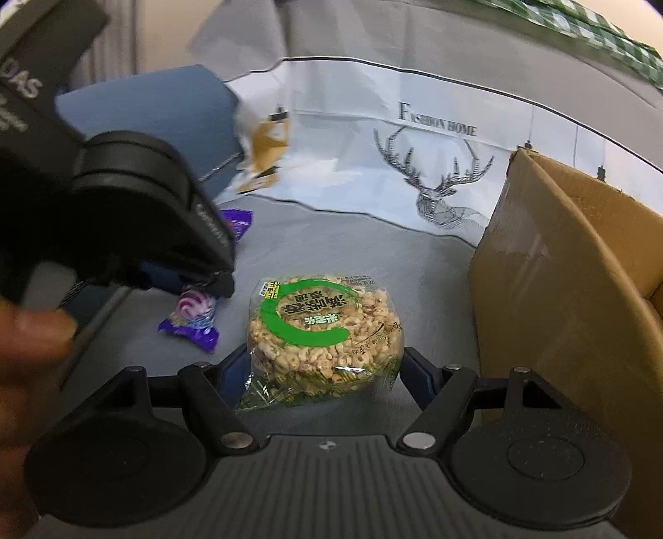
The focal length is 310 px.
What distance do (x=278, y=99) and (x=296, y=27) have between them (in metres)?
0.149

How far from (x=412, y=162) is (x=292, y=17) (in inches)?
11.99

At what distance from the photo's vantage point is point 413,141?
415 millimetres

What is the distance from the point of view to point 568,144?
36.0 centimetres

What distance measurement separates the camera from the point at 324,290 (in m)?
0.145

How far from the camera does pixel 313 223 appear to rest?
30.8 cm

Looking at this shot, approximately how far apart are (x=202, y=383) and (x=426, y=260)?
0.241m

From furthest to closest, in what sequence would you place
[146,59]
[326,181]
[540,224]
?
[146,59], [326,181], [540,224]

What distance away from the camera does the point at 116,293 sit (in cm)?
21.5

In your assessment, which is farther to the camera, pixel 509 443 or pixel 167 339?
pixel 167 339

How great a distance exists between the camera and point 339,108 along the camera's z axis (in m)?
0.406

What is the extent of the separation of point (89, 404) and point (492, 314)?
0.230m

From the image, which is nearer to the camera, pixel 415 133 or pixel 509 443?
pixel 509 443

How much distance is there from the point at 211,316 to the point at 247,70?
336 millimetres

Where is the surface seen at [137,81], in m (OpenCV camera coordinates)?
(-0.200, -0.206, 0.229)

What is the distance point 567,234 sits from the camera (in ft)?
0.385

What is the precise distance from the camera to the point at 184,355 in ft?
0.607

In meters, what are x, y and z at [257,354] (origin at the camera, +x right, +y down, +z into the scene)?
(-0.029, 0.031, 0.123)

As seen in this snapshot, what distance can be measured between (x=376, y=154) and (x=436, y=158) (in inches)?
3.59

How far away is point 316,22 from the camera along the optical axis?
0.351 meters

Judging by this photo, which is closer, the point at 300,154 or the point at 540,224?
the point at 540,224

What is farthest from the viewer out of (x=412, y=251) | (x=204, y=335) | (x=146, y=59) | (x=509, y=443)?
(x=146, y=59)

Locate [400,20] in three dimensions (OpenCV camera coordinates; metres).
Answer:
(0.109, -0.391, 0.339)
